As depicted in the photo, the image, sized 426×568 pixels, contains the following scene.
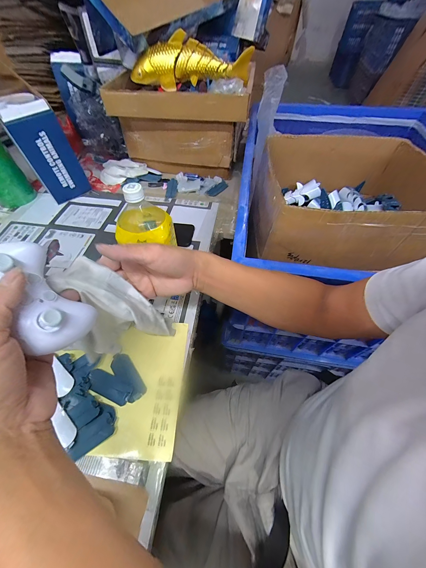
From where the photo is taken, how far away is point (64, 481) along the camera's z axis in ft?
0.523

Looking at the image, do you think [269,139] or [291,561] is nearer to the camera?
[291,561]

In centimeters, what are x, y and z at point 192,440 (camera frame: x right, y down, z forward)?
(-4.3, 33.2, 45.7)

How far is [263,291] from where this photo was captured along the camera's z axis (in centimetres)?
34.0

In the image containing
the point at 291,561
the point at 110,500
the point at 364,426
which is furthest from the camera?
the point at 291,561

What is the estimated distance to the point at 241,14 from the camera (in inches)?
27.24

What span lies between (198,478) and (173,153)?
85.3 centimetres

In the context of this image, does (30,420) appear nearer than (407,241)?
Yes

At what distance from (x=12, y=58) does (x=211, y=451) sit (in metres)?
1.216

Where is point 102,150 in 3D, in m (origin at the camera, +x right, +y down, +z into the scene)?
(-0.399, -0.478, 0.784)

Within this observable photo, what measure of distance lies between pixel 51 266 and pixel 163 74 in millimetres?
544

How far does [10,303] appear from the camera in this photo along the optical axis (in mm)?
165

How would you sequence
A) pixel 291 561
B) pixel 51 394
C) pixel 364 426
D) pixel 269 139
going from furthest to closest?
pixel 269 139, pixel 291 561, pixel 364 426, pixel 51 394

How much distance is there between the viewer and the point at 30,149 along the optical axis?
0.524 metres

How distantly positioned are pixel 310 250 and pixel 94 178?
720 millimetres

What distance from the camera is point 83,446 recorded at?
0.986 feet

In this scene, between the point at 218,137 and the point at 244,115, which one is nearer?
the point at 244,115

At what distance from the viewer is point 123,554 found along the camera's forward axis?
158 mm

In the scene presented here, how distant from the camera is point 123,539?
168mm

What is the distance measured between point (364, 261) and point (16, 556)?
556mm

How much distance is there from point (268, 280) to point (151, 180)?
568 mm

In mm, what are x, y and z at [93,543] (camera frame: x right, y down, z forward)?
(-82, 178, 145)

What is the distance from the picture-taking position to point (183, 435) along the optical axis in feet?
1.508
